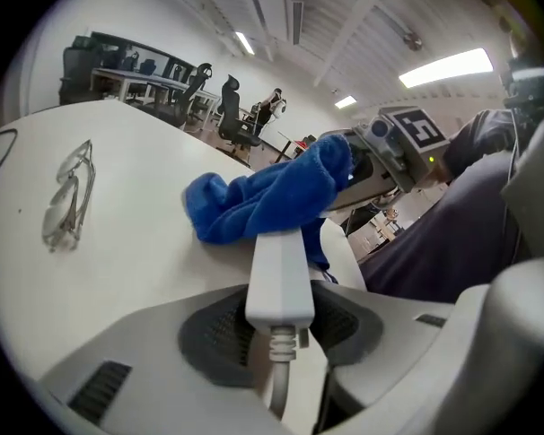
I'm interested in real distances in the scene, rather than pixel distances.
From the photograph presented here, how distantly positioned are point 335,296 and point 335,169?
0.265 feet

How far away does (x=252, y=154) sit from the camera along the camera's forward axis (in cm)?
295.7

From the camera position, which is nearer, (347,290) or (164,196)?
(347,290)

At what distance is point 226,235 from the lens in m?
0.109

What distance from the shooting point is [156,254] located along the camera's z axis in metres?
0.086

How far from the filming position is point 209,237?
0.116 metres

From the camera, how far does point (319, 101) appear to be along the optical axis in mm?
3425

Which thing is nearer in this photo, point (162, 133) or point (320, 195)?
point (320, 195)

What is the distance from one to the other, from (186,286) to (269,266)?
0.212 ft

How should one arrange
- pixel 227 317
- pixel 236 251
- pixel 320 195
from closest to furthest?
1. pixel 227 317
2. pixel 320 195
3. pixel 236 251

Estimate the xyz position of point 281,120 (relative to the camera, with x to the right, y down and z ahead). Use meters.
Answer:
(0.279, -3.162, 3.821)

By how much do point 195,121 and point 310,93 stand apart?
11.705 ft

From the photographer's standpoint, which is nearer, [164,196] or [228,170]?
[164,196]

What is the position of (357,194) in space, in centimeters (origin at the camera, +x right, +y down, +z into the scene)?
(7.7, -2.1, 10.8)

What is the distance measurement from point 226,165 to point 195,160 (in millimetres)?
62

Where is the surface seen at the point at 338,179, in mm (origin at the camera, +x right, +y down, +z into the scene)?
(47, -27, 88)

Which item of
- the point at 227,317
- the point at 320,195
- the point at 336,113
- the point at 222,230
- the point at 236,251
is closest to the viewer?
the point at 227,317

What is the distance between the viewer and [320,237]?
0.809 ft

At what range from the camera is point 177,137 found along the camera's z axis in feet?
0.721

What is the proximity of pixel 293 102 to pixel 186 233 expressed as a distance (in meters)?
5.062

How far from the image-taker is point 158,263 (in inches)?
3.27

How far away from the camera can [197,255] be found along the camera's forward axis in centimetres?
10.7

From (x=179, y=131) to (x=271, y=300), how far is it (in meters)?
0.366
